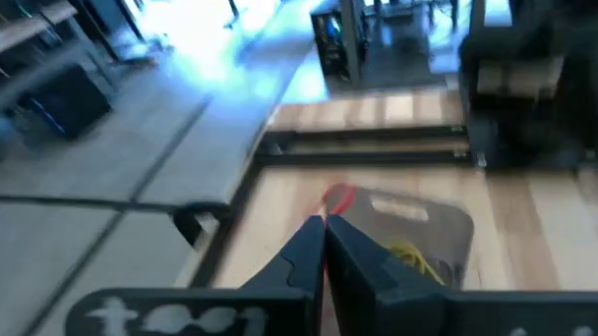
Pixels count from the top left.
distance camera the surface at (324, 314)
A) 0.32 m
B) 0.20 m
A
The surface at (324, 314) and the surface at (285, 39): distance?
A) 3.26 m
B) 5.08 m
A
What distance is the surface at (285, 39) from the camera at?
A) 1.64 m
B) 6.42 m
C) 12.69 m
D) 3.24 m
D
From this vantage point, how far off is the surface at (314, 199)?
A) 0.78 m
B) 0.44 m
B
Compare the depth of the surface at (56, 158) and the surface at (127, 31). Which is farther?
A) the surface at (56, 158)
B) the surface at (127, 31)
B
